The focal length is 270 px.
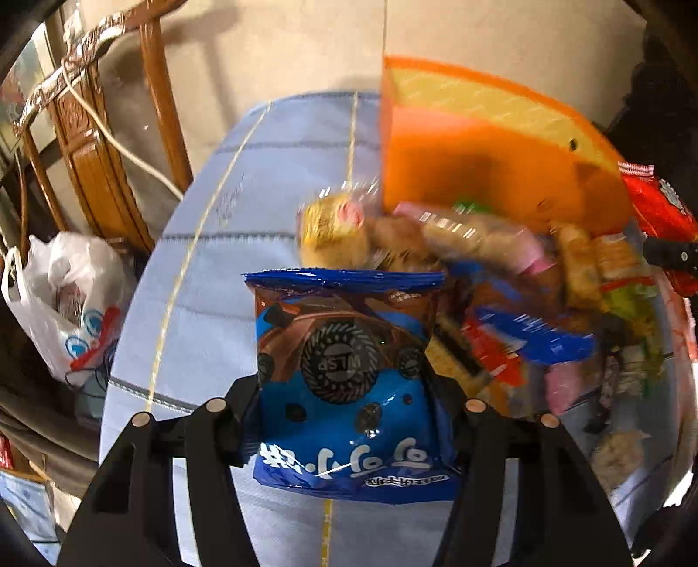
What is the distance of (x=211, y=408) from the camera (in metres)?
0.07

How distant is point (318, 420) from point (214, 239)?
213mm

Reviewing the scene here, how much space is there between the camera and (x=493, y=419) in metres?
0.07

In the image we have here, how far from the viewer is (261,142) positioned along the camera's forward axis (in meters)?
0.32

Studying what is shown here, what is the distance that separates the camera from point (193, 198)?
26.5cm

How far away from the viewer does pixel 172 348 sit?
0.18 meters

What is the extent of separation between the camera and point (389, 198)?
23.4 centimetres

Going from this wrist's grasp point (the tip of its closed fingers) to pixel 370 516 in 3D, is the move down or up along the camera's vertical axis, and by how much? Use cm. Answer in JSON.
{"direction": "down", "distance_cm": 11.3}

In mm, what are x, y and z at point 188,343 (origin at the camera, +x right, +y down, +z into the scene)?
(-123, 43, 181)

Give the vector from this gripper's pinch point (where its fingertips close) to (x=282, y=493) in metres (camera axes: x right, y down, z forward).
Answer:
(-0.041, 0.099, 0.002)

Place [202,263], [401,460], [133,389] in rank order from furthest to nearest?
1. [202,263]
2. [133,389]
3. [401,460]

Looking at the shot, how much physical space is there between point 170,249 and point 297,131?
0.23 metres

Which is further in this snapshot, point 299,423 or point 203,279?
point 203,279

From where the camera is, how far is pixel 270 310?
0.09 meters

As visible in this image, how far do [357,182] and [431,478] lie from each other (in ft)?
0.89

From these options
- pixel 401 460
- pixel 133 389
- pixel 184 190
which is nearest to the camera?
pixel 401 460

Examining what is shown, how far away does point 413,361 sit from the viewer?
8.9cm

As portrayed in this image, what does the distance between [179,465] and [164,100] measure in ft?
1.35

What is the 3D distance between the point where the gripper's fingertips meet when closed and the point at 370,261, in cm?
8.2

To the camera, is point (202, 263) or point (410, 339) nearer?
point (410, 339)

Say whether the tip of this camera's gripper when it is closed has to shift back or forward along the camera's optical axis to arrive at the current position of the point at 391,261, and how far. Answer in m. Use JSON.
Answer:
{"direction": "forward", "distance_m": 0.058}

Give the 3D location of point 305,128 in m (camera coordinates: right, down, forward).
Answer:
(-0.058, -0.226, 0.328)

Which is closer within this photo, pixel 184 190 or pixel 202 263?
pixel 202 263

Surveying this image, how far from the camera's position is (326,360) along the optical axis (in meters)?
0.09

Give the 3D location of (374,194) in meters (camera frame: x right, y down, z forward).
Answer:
(0.026, -0.086, 0.236)

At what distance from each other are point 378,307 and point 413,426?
4.4 centimetres

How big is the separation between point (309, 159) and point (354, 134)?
0.08m
